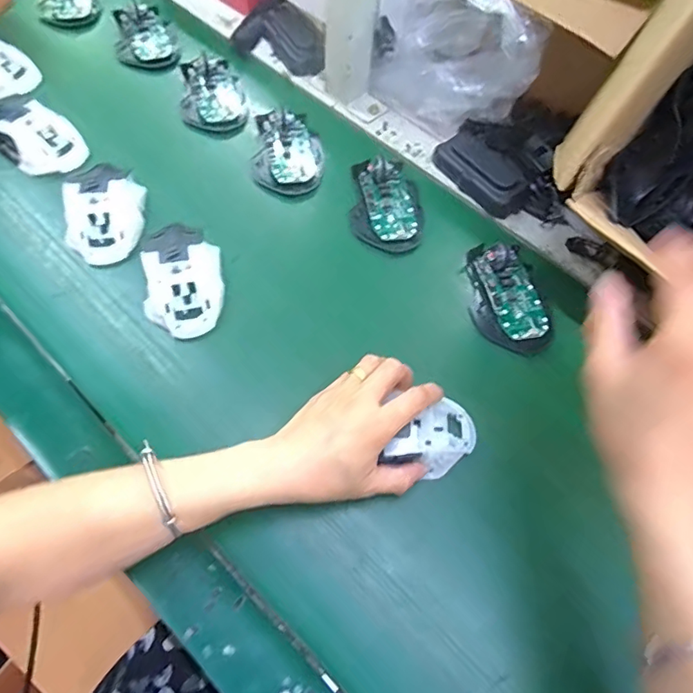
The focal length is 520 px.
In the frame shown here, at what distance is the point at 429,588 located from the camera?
1.212 feet

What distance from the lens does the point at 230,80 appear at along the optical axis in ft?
1.996

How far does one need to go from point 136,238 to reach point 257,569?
0.318 m

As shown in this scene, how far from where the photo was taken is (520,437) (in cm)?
43.7

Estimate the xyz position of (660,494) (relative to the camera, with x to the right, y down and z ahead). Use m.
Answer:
(0.151, 0.071, 0.248)

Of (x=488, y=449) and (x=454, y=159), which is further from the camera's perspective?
(x=454, y=159)

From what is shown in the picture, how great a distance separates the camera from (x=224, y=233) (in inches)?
19.82

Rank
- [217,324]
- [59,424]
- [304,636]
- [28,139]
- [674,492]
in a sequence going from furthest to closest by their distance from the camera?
1. [28,139]
2. [217,324]
3. [59,424]
4. [304,636]
5. [674,492]

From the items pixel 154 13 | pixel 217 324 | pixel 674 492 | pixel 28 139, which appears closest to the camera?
pixel 674 492

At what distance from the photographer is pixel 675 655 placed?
23.6 centimetres

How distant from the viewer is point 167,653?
0.446 meters

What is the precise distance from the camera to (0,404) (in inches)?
16.36

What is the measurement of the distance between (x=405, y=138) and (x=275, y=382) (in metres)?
0.323

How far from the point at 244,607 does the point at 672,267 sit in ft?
1.095

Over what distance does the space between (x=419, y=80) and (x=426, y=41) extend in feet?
0.127

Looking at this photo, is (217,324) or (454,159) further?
(454,159)

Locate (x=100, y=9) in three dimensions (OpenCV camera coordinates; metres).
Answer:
(-0.315, -0.432, 0.661)

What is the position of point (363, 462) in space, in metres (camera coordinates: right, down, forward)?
(0.012, 0.080, 0.355)

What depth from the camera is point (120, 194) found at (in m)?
0.487

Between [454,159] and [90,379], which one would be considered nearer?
[90,379]

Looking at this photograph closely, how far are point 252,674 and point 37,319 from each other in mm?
337

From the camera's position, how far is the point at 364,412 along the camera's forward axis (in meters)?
0.362

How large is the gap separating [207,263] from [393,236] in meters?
0.181
